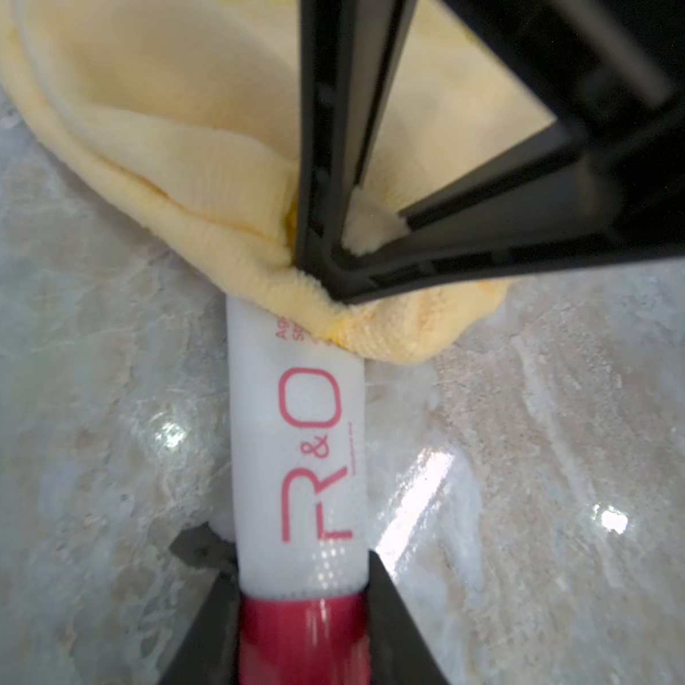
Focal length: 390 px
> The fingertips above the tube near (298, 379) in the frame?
No.
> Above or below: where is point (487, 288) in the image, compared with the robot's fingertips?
Above.
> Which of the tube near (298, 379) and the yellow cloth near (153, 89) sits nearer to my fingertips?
The tube.
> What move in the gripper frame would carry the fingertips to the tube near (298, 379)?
0.2 cm to the left, 4.4 cm up and 1.0 cm forward.
